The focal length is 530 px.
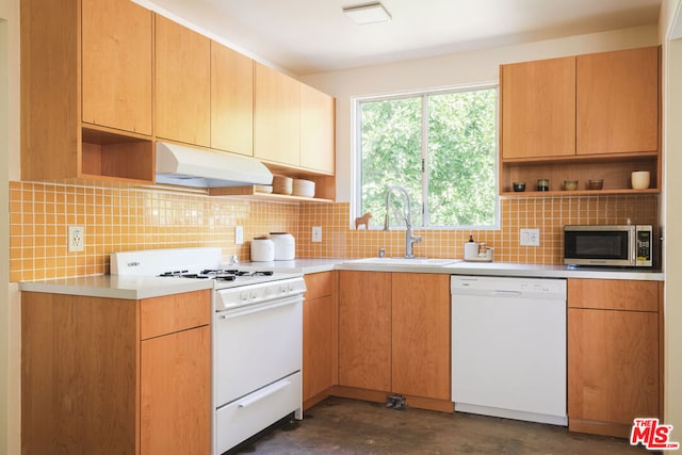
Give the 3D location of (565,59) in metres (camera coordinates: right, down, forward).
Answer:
(1.35, -1.01, 3.19)

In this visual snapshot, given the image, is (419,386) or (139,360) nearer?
(139,360)

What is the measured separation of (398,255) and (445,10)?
1.75 metres

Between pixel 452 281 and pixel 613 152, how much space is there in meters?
1.20

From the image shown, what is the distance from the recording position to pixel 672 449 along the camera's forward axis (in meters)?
2.39

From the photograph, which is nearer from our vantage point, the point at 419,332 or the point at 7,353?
the point at 7,353

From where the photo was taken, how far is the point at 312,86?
14.4 feet

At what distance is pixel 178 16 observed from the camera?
10.3 feet

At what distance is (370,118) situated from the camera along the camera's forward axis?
14.0ft

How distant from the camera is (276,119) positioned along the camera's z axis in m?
3.48

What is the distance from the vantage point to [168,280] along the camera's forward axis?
236 cm

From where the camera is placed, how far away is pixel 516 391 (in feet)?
9.96

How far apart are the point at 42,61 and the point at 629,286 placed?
303cm

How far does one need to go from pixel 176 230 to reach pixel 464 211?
203cm

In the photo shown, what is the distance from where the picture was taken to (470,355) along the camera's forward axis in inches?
124

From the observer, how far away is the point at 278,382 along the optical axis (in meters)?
2.88

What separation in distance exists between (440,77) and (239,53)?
5.07 feet

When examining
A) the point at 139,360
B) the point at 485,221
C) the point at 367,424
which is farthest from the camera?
the point at 485,221

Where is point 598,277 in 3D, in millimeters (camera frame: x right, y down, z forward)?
(1386, 270, 2859)

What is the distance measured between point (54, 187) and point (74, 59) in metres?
0.62

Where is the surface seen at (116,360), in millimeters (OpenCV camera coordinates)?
(-870, 517, 2059)

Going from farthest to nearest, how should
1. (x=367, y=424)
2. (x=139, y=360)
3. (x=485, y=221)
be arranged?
(x=485, y=221) > (x=367, y=424) > (x=139, y=360)

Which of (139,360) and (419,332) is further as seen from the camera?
(419,332)
